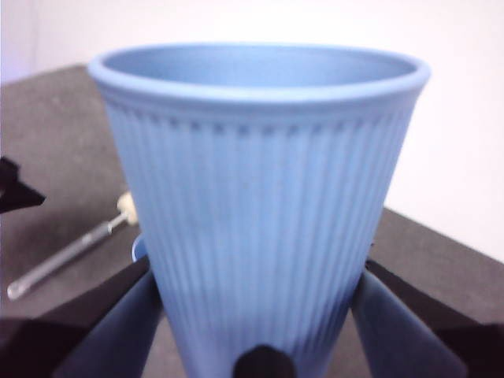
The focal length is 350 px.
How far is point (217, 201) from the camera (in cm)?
6.6
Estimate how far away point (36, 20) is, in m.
1.070
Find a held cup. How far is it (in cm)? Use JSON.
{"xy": [260, 196], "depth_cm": 6.5}
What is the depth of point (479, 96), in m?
0.651
